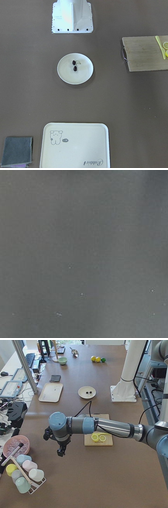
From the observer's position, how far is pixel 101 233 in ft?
1.273

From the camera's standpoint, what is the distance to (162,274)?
38.0cm

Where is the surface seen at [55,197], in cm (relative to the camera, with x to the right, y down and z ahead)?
(-3.2, -6.3, 39.5)

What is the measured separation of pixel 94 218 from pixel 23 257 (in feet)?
0.290

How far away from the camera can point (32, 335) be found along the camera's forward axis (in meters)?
0.384

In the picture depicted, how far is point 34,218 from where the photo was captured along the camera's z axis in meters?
0.394

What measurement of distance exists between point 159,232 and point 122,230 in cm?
4.0

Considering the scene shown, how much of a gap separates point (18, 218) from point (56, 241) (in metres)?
0.049

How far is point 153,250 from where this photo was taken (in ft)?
1.256

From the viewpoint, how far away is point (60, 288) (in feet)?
1.266

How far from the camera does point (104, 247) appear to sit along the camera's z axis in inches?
15.21

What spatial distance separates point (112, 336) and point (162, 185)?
0.172 m

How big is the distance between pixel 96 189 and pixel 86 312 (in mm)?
134

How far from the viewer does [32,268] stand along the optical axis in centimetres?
39.0

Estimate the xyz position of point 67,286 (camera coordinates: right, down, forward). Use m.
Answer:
(-0.017, 0.035, 0.386)

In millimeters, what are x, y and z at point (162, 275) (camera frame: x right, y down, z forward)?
(83, 23, 380)

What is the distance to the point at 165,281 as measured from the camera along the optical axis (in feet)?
1.244

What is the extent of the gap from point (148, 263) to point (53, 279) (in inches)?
4.07
